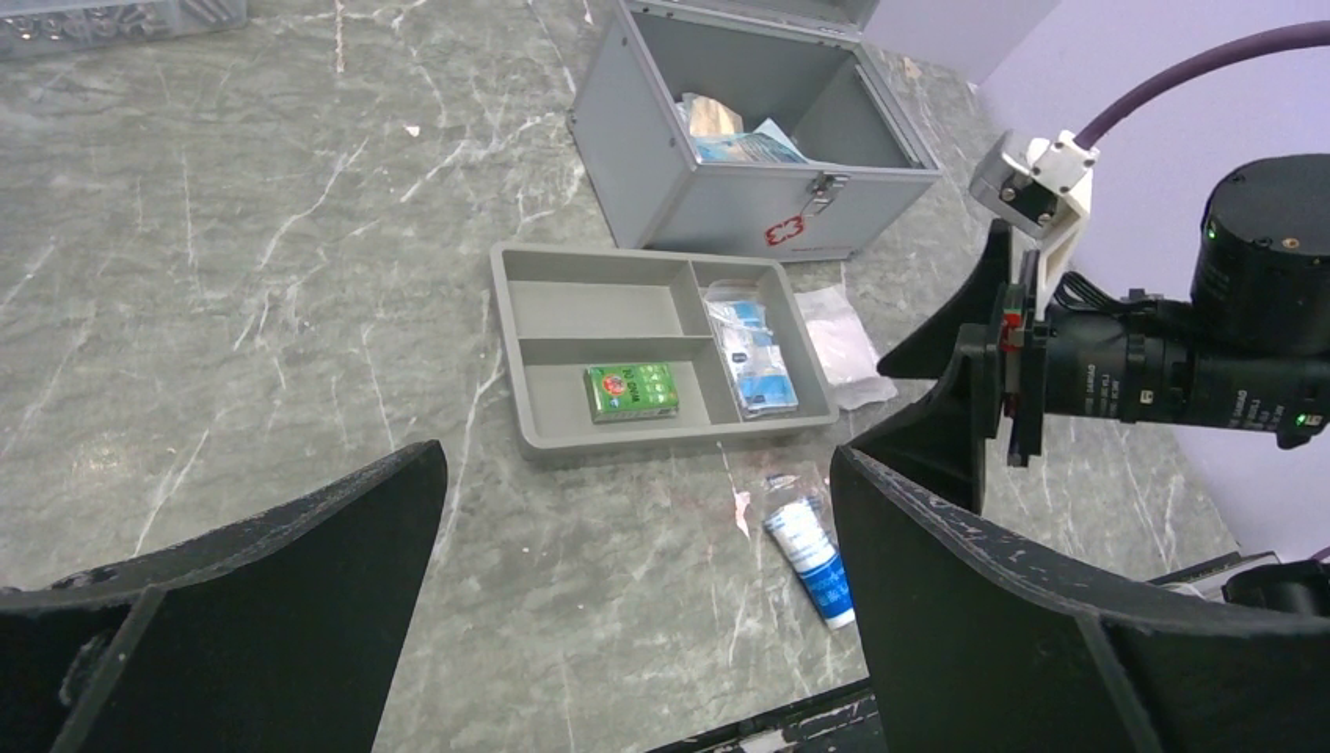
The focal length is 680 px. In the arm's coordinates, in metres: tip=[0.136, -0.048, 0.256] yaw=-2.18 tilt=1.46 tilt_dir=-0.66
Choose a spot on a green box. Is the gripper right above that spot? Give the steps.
Green box: pixel (629, 388)
Where the gripper would land: (434, 652)
Gap right in the picture ≈ 0.088 m
Gap up in the picture ≈ 0.166 m
Picture right, in the arm's axes = (cos(yaw), sin(yaw)) = (cos(-2.18), sin(-2.18)) = (-0.572, -0.820)
Picture up, in the arm's axes = (-sin(yaw), cos(yaw)) = (0.820, -0.572)
Move = gap right × picture right + gap up × picture up = 0.088 × (-0.572, -0.820) + 0.166 × (0.820, -0.572) = (0.086, -0.167) m
Goal = tip + move = (0.136, -0.048) + (0.086, -0.167) = (0.222, -0.215) m
Length of the move = √(0.086² + (-0.167)²) = 0.188 m
Lined up (within 0.02 m)? 0.188 ≥ 0.02, so no
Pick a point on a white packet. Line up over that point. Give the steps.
White packet: pixel (847, 353)
Where the gripper would land: (434, 652)
Gap right in the picture ≈ 0.277 m
Gap up in the picture ≈ 0.252 m
Picture right, in the arm's axes = (cos(yaw), sin(yaw)) = (cos(-2.18), sin(-2.18)) = (-0.572, -0.820)
Picture up, in the arm's axes = (-sin(yaw), cos(yaw)) = (0.820, -0.572)
Move = gap right × picture right + gap up × picture up = 0.277 × (-0.572, -0.820) + 0.252 × (0.820, -0.572) = (0.048, -0.371) m
Goal = tip + move = (0.136, -0.048) + (0.048, -0.371) = (0.184, -0.419) m
Length of the move = √(0.048² + (-0.371)²) = 0.374 m
Already lined up (within 0.02 m)? 0.374 ≥ 0.02, so no
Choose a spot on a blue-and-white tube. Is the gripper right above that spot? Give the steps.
Blue-and-white tube: pixel (791, 524)
Where the gripper would land: (434, 652)
Gap right in the picture ≈ 0.205 m
Gap up in the picture ≈ 0.093 m
Picture right, in the arm's axes = (cos(yaw), sin(yaw)) = (cos(-2.18), sin(-2.18)) = (-0.572, -0.820)
Picture up, in the arm's axes = (-sin(yaw), cos(yaw)) = (0.820, -0.572)
Move = gap right × picture right + gap up × picture up = 0.205 × (-0.572, -0.820) + 0.093 × (0.820, -0.572) = (-0.041, -0.221) m
Goal = tip + move = (0.136, -0.048) + (-0.041, -0.221) = (0.095, -0.269) m
Length of the move = √((-0.041)² + (-0.221)²) = 0.225 m
Lined up (within 0.02 m)? 0.225 ≥ 0.02, so no
